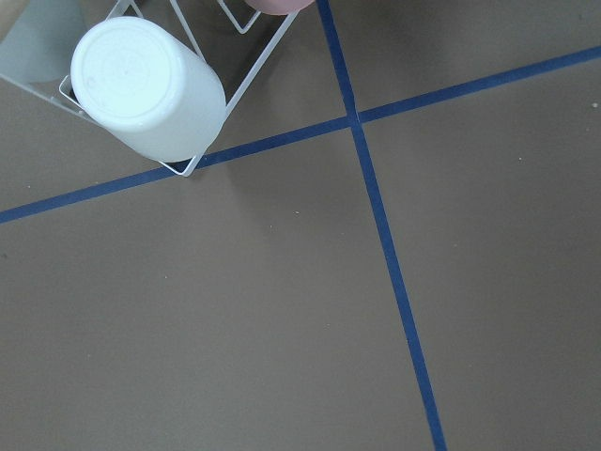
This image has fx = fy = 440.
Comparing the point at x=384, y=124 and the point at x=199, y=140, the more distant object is the point at x=384, y=124.
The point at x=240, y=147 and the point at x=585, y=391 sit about 0.361 meters from each other.
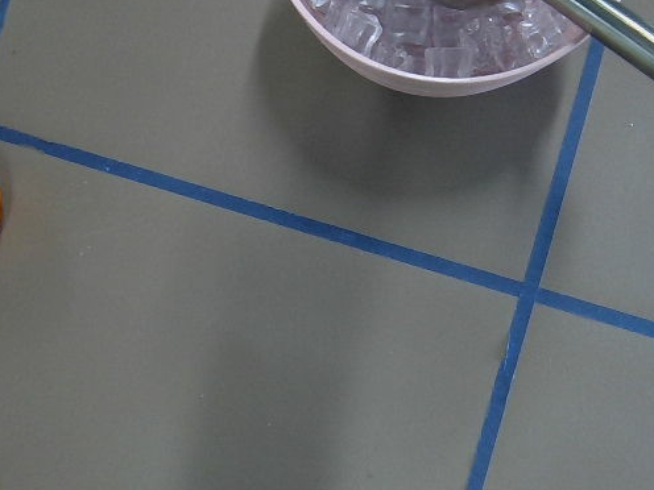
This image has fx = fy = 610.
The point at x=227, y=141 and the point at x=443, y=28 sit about 0.156 meters from each other.
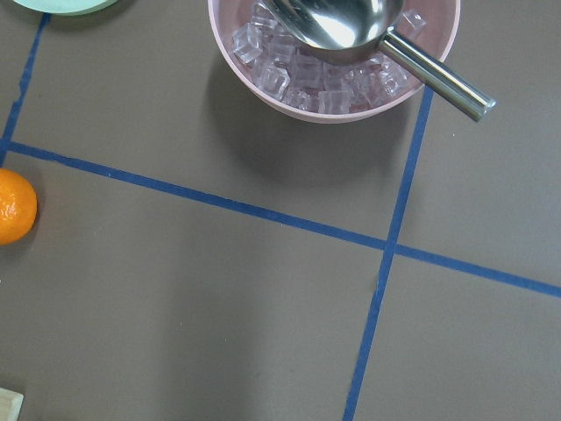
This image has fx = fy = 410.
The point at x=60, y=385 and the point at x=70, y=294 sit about 0.087 meters from each other.
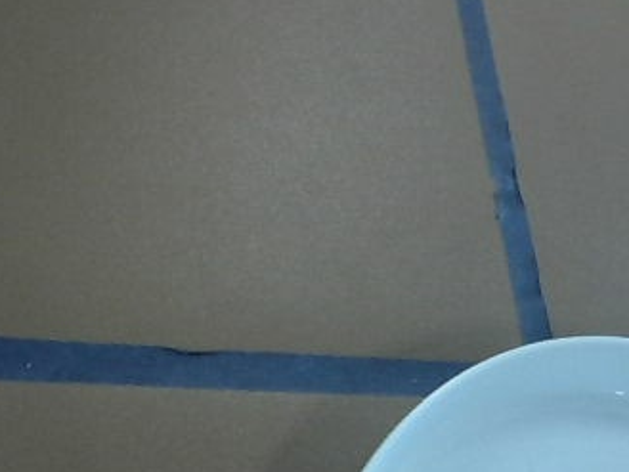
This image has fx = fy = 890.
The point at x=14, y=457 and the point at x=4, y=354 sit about 0.023 meters from each other.
